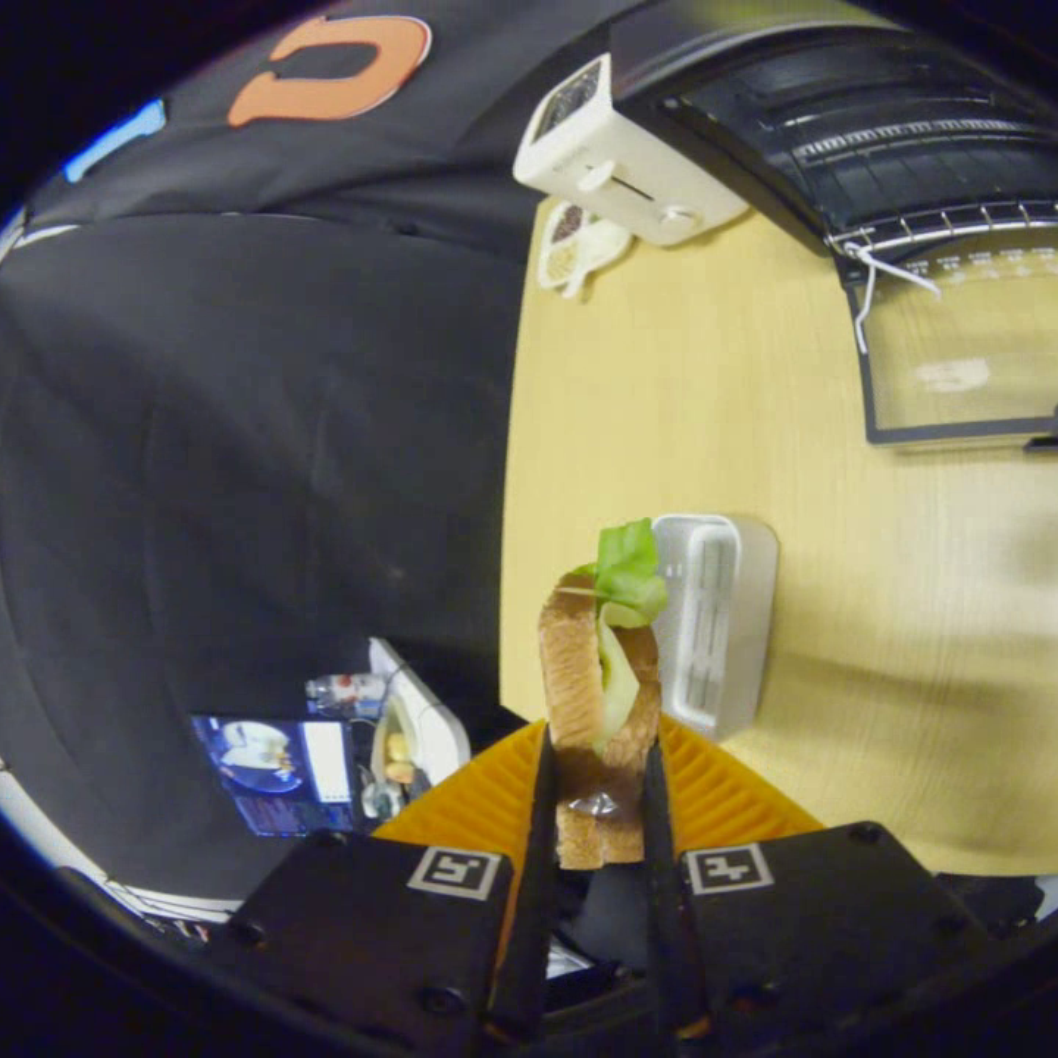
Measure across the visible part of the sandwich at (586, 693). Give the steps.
True size ≈ 3.2 cm
Edge pixels: (545, 691), (659, 697)
Size in pixels = √((659 − 545)² + (697 − 691)²) = 114 px
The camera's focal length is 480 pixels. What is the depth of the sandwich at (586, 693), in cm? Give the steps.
Depth = focal length × true size ÷ size in pixels = 480 × 3.2 ÷ 114 = 13.5 cm
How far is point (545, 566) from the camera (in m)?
0.490
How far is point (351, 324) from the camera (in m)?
0.654
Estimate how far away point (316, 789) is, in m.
0.677
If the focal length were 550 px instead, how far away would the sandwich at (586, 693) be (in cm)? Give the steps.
Depth = focal length × true size ÷ size in pixels = 550 × 3.2 ÷ 114 = 15.4 cm
